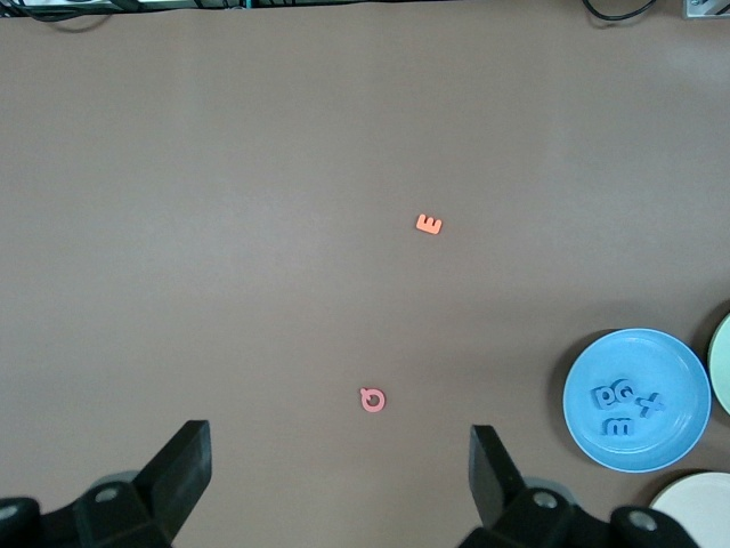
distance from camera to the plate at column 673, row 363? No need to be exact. 61 cm
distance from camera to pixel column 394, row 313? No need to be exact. 63 cm
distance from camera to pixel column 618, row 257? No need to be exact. 62 cm
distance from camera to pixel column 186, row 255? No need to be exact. 63 cm
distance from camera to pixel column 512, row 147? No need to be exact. 62 cm
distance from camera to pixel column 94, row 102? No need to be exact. 63 cm
